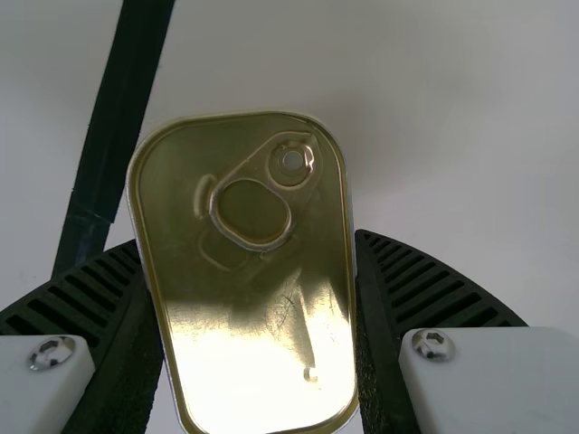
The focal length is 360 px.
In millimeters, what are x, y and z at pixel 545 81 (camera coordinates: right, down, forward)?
(122, -64, 168)

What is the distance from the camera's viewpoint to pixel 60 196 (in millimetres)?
150

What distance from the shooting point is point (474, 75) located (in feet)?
0.54

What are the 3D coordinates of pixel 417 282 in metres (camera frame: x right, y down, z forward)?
(0.031, 0.016, 0.087)

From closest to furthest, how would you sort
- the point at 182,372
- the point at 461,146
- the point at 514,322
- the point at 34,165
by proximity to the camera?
1. the point at 514,322
2. the point at 182,372
3. the point at 34,165
4. the point at 461,146

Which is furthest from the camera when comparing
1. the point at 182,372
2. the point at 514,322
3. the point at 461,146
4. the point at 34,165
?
the point at 461,146

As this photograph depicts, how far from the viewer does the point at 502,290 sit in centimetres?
18.8

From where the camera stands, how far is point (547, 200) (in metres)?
0.18

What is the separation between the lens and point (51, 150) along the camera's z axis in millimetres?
147

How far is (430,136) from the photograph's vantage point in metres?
0.17

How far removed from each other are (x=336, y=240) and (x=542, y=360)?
4.9 cm

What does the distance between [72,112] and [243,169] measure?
0.10 m

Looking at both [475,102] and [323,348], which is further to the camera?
[475,102]

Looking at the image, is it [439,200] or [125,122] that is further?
[439,200]

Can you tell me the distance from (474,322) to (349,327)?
0.03 m

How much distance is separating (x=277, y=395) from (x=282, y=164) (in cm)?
6.3

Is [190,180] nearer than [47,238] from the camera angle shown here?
Yes

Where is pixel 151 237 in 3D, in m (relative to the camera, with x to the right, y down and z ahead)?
(-0.034, 0.005, 0.087)

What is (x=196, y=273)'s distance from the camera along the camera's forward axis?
90 millimetres

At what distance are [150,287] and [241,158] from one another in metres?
0.04

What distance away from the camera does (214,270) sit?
0.09 m

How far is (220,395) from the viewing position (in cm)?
9.6

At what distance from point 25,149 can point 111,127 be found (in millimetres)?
36
